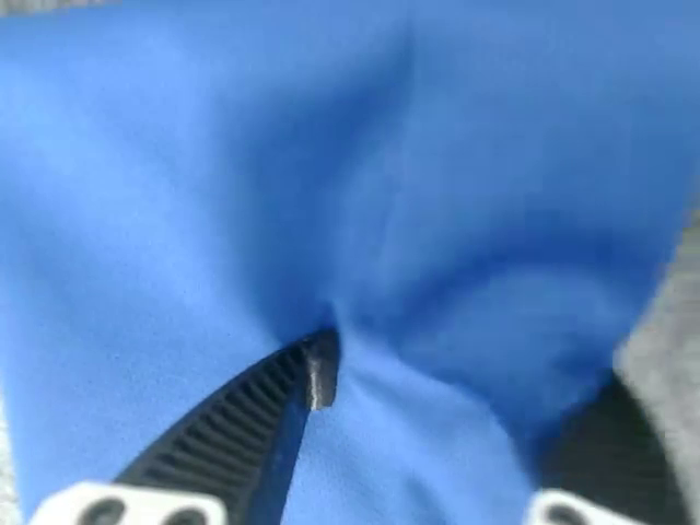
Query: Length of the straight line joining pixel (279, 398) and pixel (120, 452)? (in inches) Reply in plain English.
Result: distance from pixel (279, 398) to pixel (120, 452) is roughly 2.6 in
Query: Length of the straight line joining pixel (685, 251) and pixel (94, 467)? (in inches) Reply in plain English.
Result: distance from pixel (685, 251) to pixel (94, 467) is roughly 6.2 in
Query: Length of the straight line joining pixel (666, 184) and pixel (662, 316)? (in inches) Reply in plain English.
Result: distance from pixel (666, 184) to pixel (662, 316) is roughly 1.1 in
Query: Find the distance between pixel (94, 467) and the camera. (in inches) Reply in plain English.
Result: Pixel (94, 467) is at a depth of 5.4 in.
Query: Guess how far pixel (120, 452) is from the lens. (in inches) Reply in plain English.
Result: Pixel (120, 452) has a depth from the camera of 5.5 in.
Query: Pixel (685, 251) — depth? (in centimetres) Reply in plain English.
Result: Pixel (685, 251) lies at roughly 9.9 cm from the camera.
